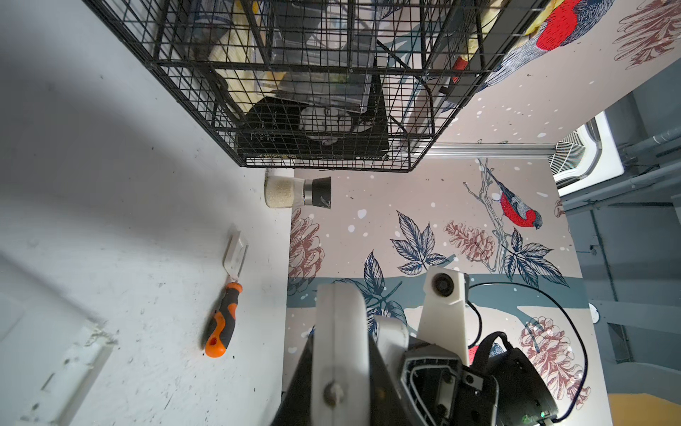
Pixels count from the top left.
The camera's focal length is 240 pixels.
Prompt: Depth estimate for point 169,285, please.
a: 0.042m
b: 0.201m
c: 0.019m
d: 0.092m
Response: b

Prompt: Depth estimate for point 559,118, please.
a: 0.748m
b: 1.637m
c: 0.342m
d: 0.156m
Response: a

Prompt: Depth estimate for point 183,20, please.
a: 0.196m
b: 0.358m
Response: a

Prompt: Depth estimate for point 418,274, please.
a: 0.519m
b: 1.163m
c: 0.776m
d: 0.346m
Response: c

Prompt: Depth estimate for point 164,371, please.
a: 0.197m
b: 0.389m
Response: a

